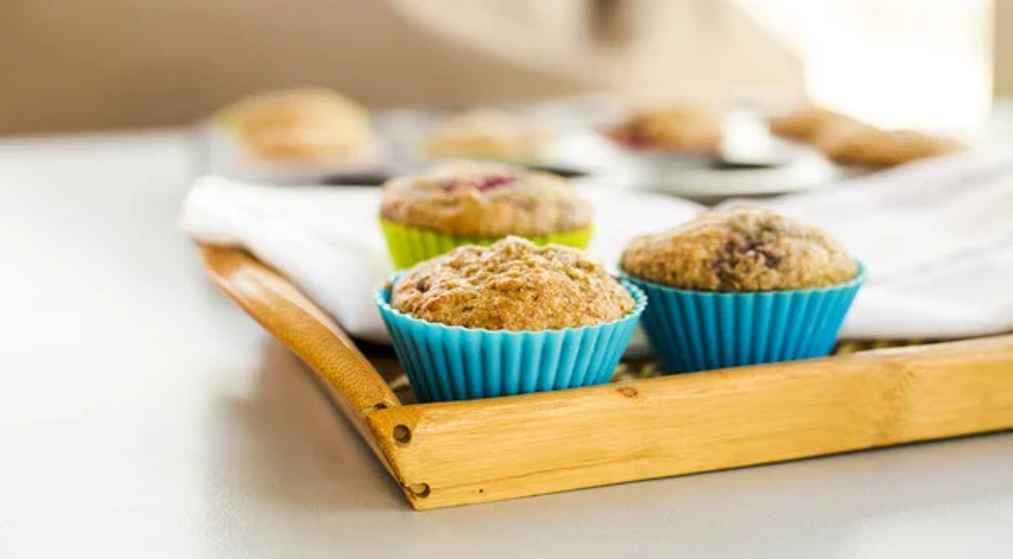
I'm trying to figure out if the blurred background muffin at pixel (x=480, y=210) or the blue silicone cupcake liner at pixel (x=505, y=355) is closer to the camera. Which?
blue silicone cupcake liner
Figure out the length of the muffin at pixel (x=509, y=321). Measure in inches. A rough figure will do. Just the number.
3
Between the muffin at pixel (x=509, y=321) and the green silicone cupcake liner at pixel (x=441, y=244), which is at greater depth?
green silicone cupcake liner
